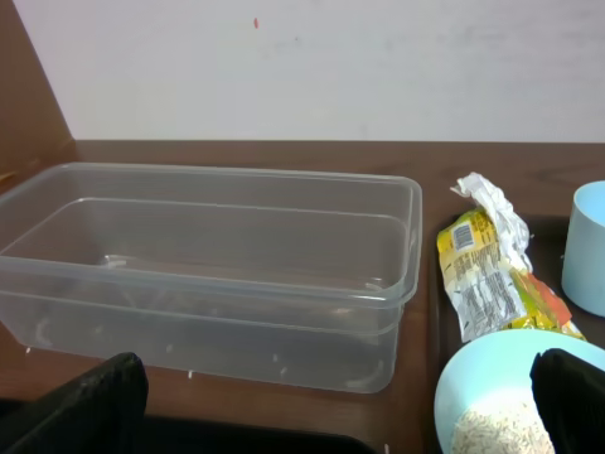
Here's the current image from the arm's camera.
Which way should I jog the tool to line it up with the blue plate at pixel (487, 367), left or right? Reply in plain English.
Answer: In this image, the blue plate at pixel (487, 367) sits on the gripper's right.
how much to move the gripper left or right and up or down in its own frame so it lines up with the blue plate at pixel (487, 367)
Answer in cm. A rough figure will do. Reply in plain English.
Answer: In the gripper's frame, pointing the fingers straight at the blue plate at pixel (487, 367) calls for a shift of 9 cm to the right and 11 cm down.
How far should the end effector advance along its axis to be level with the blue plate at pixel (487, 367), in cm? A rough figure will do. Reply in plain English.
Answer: In the gripper's forward direction, the gap from the tips to the blue plate at pixel (487, 367) measures 11 cm.
